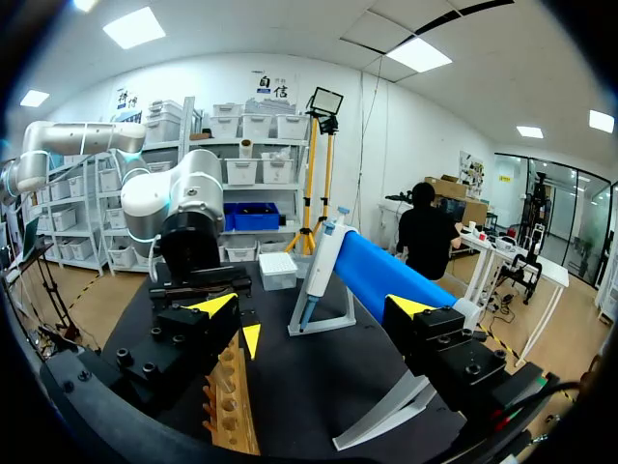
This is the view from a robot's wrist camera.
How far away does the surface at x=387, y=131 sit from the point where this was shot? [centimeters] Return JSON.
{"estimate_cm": 257}
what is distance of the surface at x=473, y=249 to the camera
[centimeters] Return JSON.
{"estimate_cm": 276}
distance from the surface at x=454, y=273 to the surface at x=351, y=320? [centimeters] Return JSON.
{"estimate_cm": 251}
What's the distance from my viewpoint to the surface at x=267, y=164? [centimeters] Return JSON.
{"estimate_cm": 173}
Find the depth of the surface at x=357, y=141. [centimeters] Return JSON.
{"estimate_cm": 247}
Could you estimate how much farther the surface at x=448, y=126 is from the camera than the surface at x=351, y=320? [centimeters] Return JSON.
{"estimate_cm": 241}
